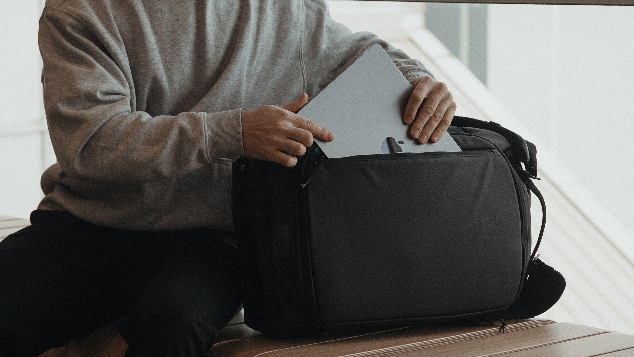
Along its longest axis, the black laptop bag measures 19.0 inches.
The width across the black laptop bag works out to 10.6 inches.
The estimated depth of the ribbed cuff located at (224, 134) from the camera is 42.7 inches.
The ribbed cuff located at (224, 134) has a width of 2.8 inches.
